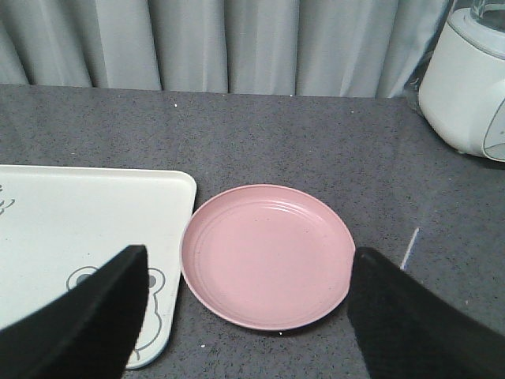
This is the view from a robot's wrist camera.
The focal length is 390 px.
how much further forward from the gripper tips to the pink plate located at 267,253
Give it in mm. Number only.
297
Side of the pink plate located at 267,253 with respect to the end effector: left or right?
right
